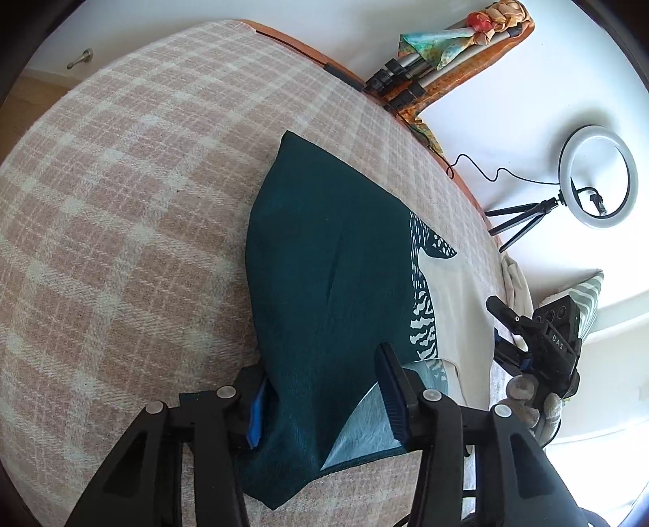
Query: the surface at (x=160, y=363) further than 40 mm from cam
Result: Yes
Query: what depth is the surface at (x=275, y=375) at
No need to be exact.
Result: About 97 mm
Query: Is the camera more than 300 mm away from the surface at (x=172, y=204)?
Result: No
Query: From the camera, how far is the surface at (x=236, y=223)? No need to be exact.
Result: About 134 mm
